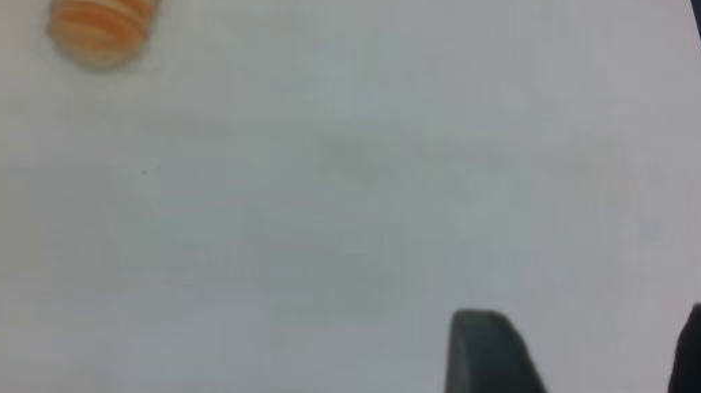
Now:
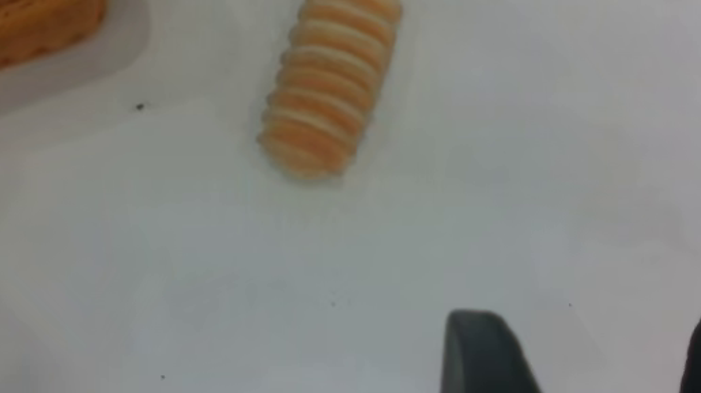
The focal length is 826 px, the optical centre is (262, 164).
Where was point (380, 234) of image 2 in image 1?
[182, 109]
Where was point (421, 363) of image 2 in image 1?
[236, 213]
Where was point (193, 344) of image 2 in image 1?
[2, 231]
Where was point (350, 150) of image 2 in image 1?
[142, 29]
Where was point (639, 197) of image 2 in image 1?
[407, 52]
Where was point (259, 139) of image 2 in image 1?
[48, 29]
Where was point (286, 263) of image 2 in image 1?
[92, 144]
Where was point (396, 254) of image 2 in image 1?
[200, 124]
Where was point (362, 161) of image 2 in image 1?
[156, 48]
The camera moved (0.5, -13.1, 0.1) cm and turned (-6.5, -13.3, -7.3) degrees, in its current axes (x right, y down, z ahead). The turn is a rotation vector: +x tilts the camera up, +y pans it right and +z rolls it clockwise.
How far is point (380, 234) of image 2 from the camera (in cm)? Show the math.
In image 1: (182, 109)
Lens distortion: small
Corrected for the turn = (182, 109) rotated by (6.5, 13.3, 7.3) degrees = (389, 15)
Parallax in y = 15 − 234 = -219 px
Pixels from centre = 15 − 164 = -149 px
Depth = (focal length × move down − pixels from centre × move ahead) ÷ parallax = (826 × (-13.1) − (-149) × 0.1) ÷ (-219) = (-10820.6 − (-14.9)) ÷ (-219) = -10805.7 ÷ (-219) = 49.3 cm
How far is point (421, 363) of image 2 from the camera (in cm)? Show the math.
In image 1: (236, 213)
Lens distortion: small
Corrected for the turn = (236, 213) rotated by (6.5, 13.3, 7.3) degrees = (430, 128)
Parallax in y = 128 − 363 = -235 px
Pixels from centre = 128 − 164 = -36 px
Depth = (focal length × move down − pixels from centre × move ahead) ÷ parallax = (826 × (-13.1) − (-36) × 0.1) ÷ (-235) = (-10820.6 − (-3.6)) ÷ (-235) = -10817 ÷ (-235) = 46.0 cm
